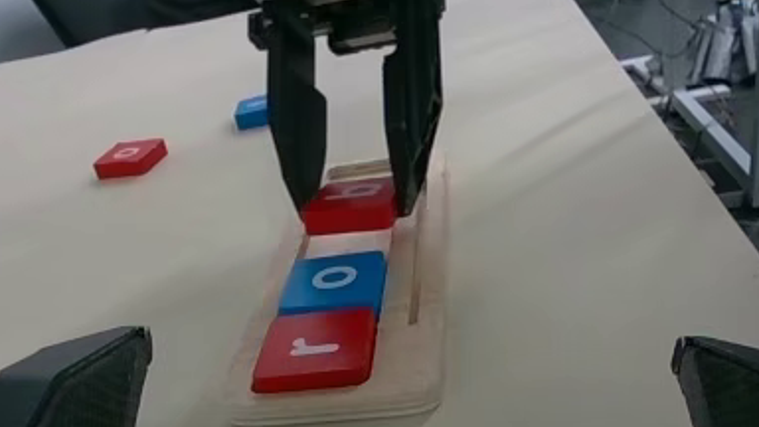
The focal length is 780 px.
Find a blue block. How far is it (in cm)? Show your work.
Position in the image: (346, 281)
Edges: (284, 284), (383, 282)
Apparent span = sqrt((383 - 284)**2 + (284 - 282)**2) = 99 px
Physical span ~ 3.2 cm
Distance from the camera = focal length * physical span / apparent span = 780 * 3.2 / 99 = 25.2 cm
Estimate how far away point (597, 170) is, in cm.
30.8
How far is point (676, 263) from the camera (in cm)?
24.3
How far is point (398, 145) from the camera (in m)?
0.264
